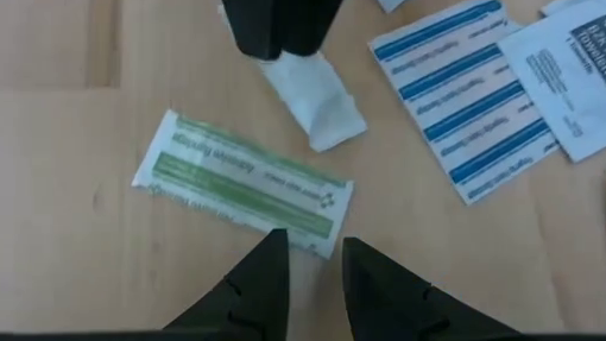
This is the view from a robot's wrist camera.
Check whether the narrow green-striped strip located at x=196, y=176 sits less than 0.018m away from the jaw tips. no
